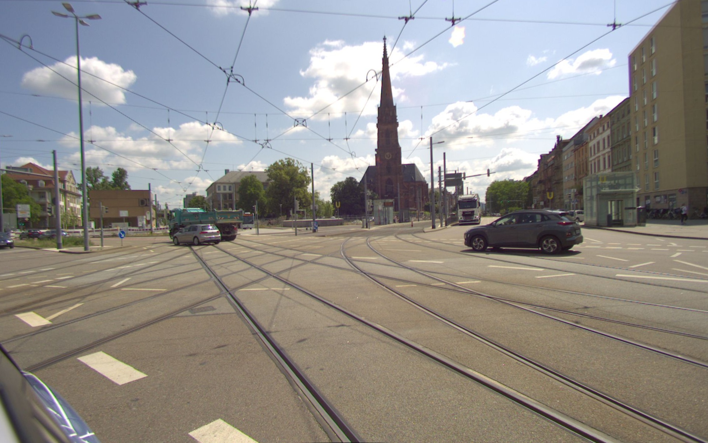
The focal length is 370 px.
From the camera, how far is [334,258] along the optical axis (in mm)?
16389

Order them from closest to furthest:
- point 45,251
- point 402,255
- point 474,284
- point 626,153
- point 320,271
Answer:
1. point 474,284
2. point 320,271
3. point 402,255
4. point 45,251
5. point 626,153

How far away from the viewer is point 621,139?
2221 inches

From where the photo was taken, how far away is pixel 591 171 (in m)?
73.7

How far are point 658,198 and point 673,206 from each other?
12.2 feet

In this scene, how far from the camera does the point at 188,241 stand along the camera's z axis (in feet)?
85.1

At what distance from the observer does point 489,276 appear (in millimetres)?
9322

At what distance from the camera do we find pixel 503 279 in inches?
349

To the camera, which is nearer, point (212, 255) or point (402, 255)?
point (402, 255)

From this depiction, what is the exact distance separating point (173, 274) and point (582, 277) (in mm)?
12082

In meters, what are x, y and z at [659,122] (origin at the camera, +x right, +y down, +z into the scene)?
(36.99, -11.32, 43.72)

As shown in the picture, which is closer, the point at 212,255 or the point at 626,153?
the point at 212,255

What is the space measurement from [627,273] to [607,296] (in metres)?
3.33

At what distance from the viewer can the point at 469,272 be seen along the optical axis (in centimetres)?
999

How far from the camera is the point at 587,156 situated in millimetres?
74752

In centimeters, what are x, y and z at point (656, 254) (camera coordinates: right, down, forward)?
(1069, 115, 1279)

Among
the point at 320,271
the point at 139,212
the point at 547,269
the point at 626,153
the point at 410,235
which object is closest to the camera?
the point at 547,269

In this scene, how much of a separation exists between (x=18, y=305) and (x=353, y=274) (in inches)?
302

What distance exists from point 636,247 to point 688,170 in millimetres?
32600

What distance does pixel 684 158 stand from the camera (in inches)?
1528

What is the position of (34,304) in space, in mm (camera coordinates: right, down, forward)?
(-6728, 1752, 7873)

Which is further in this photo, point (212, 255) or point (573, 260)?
point (212, 255)

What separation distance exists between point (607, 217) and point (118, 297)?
3397cm
